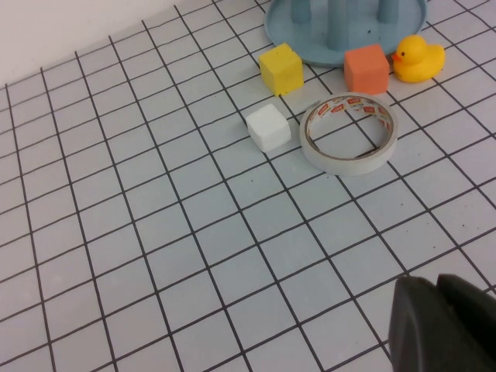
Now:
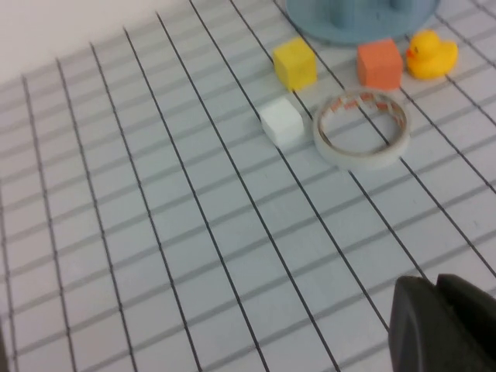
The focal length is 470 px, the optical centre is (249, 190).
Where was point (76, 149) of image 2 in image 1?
[59, 157]
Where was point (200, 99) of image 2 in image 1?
[185, 105]
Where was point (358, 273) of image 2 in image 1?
[346, 277]
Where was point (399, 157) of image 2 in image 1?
[387, 161]
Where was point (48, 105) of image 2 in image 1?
[32, 113]
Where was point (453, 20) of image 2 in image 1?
[441, 25]
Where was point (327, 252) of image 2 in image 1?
[314, 256]
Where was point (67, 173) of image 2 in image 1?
[49, 181]
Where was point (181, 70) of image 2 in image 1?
[167, 77]
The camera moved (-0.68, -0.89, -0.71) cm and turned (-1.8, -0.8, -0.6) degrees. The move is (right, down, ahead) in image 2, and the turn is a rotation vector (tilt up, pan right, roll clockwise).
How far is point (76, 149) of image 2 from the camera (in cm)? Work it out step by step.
Same point in image 1: (59, 157)
Lens distortion: small
With the camera's turn undone = (59, 157) rotated by (1.8, 0.8, 0.6) degrees = (67, 140)
Parallax in x = 67 - 76 = -9 px, too small to triangulate
Depth by eye ≈ 53.6 cm
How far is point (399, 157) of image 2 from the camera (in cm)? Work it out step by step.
Same point in image 1: (387, 161)
Lens distortion: small
With the camera's turn undone = (387, 161) rotated by (1.8, 0.8, 0.6) degrees = (395, 147)
Parallax in y = 147 - 157 = -10 px
Pixels from centre = 147 - 190 = -43 px
Depth = (focal length · move down - pixels from centre · move ahead) / parallax = (470 · (-0.89) - (-43) · (-0.71)) / (-10) = (-418.3 - 30.53) / (-10) = -448.83 / (-10) = 44.9 cm
